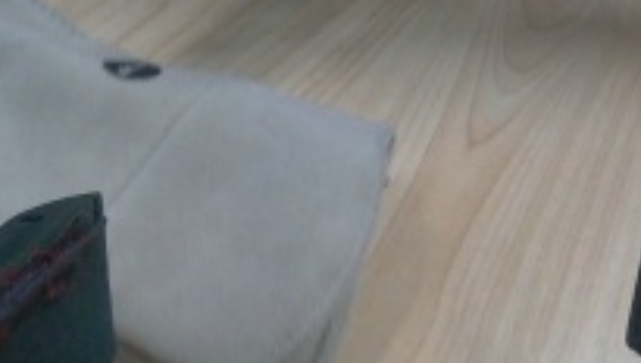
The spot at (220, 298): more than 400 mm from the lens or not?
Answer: Nope
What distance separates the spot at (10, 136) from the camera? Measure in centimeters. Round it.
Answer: About 18 cm
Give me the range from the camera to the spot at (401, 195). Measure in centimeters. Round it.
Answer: About 20 cm
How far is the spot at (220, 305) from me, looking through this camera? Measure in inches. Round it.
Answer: About 6 in
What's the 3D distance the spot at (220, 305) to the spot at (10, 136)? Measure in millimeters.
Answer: About 80 mm
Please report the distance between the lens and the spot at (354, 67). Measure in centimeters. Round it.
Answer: About 24 cm
